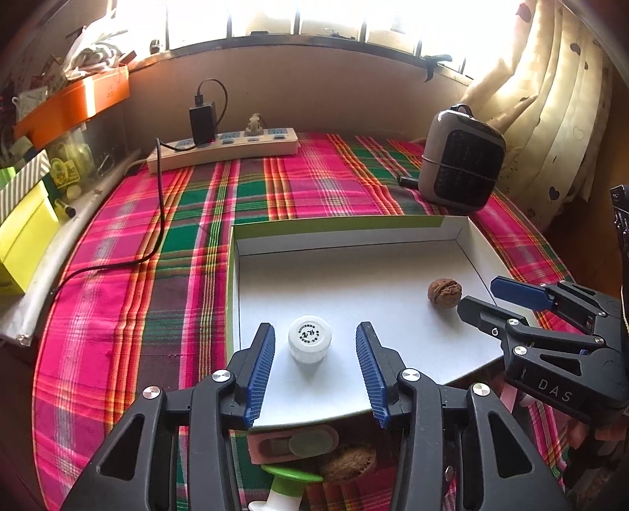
**Starting above the black charger @ x=203, y=122, does the gripper need to move left in the image to reach the white bottle @ x=310, y=344?
(A) no (B) yes**
(A)

**After mirroring the image left-to-right, would the black charger @ x=203, y=122 sit to the right or left of the white bottle @ x=310, y=344?
(A) right (B) left**
(A)

**If the wrist turned the camera toward the plaid cloth @ x=188, y=219, would it be turning right or left?
(A) right (B) left**
(B)

